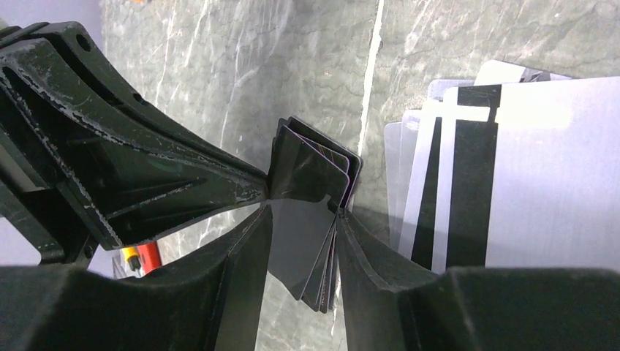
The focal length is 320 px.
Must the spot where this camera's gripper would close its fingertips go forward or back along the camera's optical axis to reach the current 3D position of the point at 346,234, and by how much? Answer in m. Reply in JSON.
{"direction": "back", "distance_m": 0.042}

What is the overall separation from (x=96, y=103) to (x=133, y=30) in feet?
0.935

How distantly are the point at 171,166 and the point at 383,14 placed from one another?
0.119 metres

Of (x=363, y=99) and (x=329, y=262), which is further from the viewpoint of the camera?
(x=329, y=262)

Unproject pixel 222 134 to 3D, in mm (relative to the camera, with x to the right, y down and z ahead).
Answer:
(-68, -29, 232)

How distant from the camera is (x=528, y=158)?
0.091 meters

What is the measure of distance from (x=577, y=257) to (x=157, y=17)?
1.152ft

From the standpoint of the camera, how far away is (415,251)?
0.123m

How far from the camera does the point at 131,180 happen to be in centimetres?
15.6

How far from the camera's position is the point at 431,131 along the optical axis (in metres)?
0.112

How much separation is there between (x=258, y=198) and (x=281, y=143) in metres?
0.034

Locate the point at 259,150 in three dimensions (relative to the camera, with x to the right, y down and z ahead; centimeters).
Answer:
(-3.6, -1.5, 19.9)

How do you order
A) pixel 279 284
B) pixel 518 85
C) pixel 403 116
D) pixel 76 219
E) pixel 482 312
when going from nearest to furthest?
pixel 482 312
pixel 518 85
pixel 403 116
pixel 76 219
pixel 279 284

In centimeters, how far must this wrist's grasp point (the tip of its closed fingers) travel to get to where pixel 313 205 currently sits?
1.6

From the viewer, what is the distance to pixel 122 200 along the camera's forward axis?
0.155 metres

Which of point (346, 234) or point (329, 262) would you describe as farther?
point (329, 262)

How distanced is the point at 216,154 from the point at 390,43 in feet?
0.344

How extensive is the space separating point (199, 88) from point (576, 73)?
23.6 cm

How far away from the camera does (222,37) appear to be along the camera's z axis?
216 millimetres

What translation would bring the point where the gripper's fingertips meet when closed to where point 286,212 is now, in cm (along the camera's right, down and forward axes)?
(-1.1, 0.3, 3.0)

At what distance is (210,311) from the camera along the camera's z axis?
0.064 metres

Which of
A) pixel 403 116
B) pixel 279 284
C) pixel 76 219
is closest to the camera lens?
pixel 403 116

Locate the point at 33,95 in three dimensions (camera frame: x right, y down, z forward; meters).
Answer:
(-0.104, -0.029, 0.116)

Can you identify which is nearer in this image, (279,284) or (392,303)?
(392,303)

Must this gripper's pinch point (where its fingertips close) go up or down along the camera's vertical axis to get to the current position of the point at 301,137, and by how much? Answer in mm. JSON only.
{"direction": "up", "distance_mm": 37}

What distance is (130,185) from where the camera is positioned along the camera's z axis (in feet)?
0.515

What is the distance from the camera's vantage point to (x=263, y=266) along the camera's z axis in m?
0.124
